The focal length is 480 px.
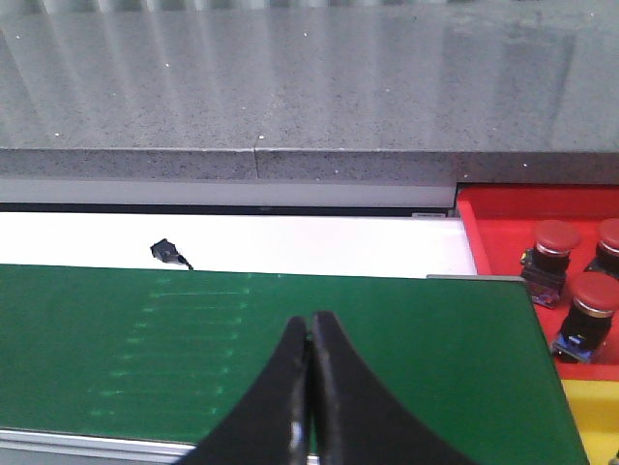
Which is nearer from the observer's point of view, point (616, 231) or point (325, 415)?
point (325, 415)

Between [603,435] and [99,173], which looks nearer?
[603,435]

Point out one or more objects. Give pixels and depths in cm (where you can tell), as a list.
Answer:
- green conveyor belt (243, 349): 33.8 cm
- yellow tray (596, 417): 34.2 cm
- small black cable clip (165, 253)
- red tray (485, 225): 53.9 cm

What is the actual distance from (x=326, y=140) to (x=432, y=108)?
14.8 cm

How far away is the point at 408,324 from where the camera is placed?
34.9 centimetres

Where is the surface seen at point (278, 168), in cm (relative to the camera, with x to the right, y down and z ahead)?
(-3.2, -5.9, 53.1)

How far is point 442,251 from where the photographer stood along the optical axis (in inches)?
20.14

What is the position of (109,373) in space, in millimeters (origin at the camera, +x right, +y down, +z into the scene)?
(-134, 104, 328)

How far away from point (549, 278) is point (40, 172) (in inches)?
22.18

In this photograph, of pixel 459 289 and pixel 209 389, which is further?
pixel 459 289

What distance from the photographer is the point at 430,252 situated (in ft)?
1.68

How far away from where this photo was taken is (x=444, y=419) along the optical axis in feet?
0.95

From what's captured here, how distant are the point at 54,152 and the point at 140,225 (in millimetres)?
125

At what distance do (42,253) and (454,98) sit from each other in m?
0.53

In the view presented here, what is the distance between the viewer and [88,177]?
57.2 centimetres

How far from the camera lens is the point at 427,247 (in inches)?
20.42

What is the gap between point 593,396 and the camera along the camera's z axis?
1.113 ft

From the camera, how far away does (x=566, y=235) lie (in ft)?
1.33
